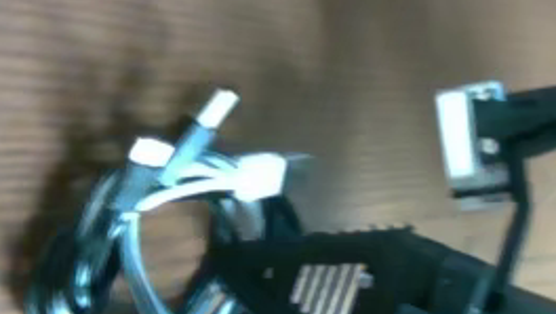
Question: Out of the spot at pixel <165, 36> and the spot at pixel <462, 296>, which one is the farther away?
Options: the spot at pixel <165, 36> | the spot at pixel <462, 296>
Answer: the spot at pixel <165, 36>

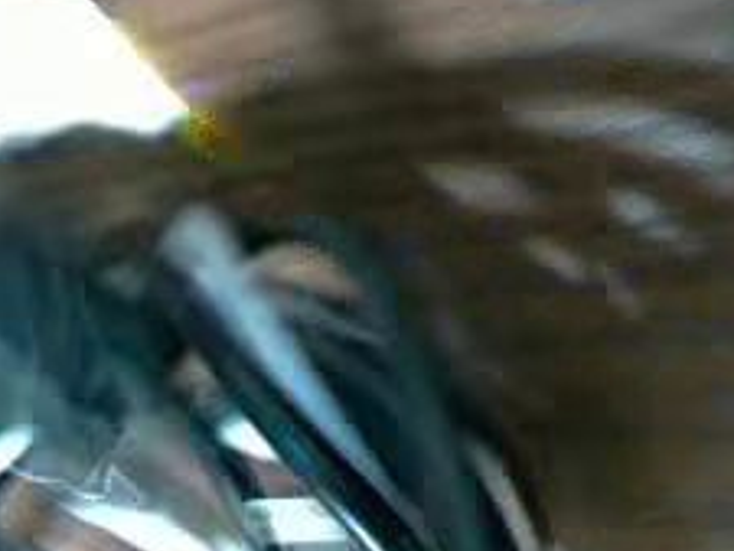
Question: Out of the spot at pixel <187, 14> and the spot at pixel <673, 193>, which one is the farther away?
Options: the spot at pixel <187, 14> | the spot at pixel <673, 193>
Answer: the spot at pixel <187, 14>

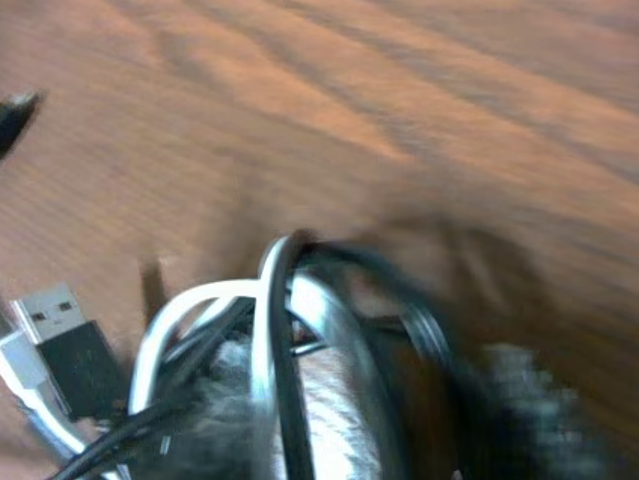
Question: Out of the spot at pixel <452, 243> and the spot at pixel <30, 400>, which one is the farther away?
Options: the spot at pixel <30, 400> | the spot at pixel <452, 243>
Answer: the spot at pixel <30, 400>

